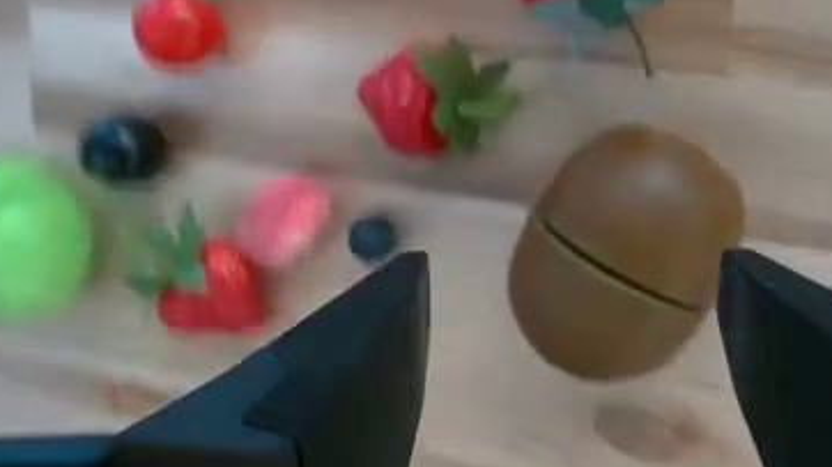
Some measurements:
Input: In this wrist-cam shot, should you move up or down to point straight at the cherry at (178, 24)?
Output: up
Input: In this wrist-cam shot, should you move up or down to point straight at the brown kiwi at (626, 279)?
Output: down
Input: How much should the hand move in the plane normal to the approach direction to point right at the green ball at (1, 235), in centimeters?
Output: 16.7 centimetres to the left; 4.8 centimetres down
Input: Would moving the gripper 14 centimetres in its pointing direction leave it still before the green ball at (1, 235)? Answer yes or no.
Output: no
